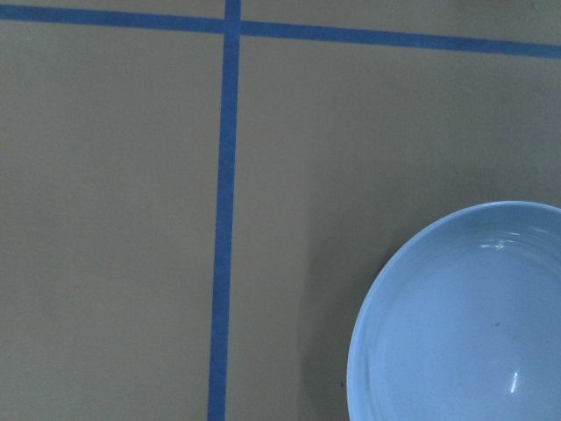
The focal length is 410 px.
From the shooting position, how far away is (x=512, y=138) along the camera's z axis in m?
0.269

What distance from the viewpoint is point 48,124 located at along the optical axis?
239 millimetres

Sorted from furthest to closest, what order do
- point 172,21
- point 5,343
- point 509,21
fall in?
point 509,21, point 172,21, point 5,343

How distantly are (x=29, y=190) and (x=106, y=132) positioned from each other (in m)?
0.055

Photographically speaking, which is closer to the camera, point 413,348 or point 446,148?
point 413,348

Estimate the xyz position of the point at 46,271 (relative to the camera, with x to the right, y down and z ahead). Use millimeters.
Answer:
(-134, 33, 232)

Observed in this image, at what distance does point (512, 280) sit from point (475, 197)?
0.181ft

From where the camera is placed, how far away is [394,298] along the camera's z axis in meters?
0.240

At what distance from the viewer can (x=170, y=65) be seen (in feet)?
0.817

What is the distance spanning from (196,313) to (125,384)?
0.181 ft

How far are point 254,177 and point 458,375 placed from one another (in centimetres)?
17.1

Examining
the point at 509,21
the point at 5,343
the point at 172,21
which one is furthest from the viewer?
the point at 509,21

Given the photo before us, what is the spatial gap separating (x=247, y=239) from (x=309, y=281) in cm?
4.6

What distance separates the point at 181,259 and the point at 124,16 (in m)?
0.152

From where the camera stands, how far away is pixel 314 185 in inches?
9.92

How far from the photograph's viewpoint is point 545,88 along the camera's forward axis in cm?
27.4

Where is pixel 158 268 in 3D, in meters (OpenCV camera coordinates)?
(-0.072, 0.033, 0.238)

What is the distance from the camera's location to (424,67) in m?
0.266

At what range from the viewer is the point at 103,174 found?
0.240m

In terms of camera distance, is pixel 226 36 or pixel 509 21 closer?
pixel 226 36

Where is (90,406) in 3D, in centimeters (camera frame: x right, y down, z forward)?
(-10.7, 10.9, 22.8)

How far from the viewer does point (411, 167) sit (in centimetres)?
25.9
